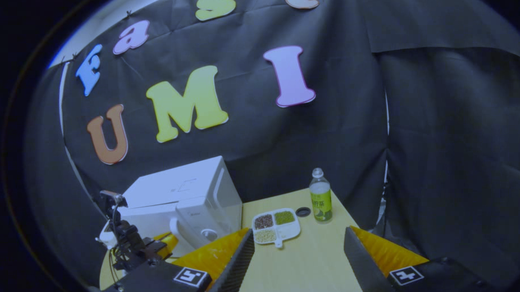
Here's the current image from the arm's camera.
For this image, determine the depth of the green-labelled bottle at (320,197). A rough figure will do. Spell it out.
Forty-six centimetres
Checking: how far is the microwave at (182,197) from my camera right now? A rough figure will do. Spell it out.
Forty-three centimetres
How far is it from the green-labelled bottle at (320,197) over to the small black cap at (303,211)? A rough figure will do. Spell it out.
Sixteen centimetres
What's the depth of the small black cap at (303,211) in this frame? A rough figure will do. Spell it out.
Fifty-nine centimetres
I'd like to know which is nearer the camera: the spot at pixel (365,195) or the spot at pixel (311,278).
The spot at pixel (311,278)
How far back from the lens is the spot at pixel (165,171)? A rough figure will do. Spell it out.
Sixty-nine centimetres
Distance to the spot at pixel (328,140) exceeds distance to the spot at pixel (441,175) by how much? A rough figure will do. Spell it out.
Thirty-six centimetres
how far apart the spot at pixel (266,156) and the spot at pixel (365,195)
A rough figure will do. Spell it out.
Sixty-five centimetres
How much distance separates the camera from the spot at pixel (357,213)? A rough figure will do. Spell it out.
Ninety-four centimetres
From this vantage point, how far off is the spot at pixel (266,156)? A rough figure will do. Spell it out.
Eighty-three centimetres
